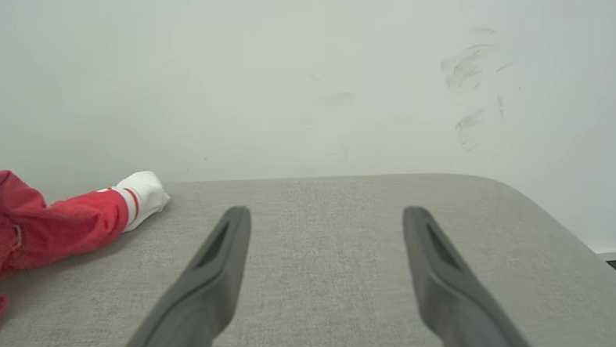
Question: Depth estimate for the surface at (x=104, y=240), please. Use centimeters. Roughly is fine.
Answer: 33 cm

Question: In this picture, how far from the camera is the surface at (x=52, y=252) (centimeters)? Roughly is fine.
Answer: 30 cm

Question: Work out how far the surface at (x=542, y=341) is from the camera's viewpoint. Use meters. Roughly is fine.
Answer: 0.25 m

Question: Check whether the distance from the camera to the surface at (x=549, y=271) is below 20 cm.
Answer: No

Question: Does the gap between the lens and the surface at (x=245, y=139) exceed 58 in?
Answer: No

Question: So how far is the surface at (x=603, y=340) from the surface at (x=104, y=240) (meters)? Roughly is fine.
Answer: 0.40 m

